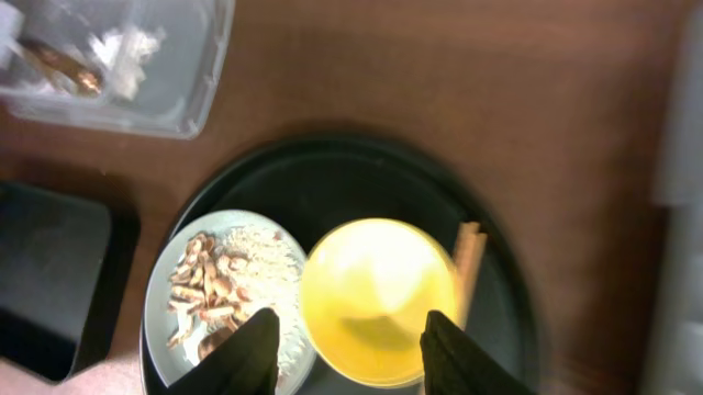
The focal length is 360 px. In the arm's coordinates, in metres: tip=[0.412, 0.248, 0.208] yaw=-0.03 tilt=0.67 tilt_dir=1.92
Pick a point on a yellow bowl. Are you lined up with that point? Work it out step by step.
Yellow bowl: at (368, 291)
Where the gripper would land if lowered vertically: (420, 284)
Gap right in the picture ≈ -0.047 m
Gap up in the picture ≈ -0.007 m
Picture right, in the arm's axes = (cos(yaw), sin(yaw)) = (cos(-0.03), sin(-0.03)) = (1.000, -0.030)
Picture up, in the arm's axes = (-sin(yaw), cos(yaw)) = (0.030, 1.000)
Move = gap right · picture right + gap up · picture up = -0.047 · (1.000, -0.030) + (-0.007) · (0.030, 1.000) = (-0.047, -0.006) m
New position = tip + move = (0.412, 0.248) + (-0.047, -0.006) = (0.365, 0.242) m
Distance to move = √((-0.047)² + (-0.006)²) = 0.047 m
Lined up (within 0.02 m)? 0.047 ≥ 0.02, so no
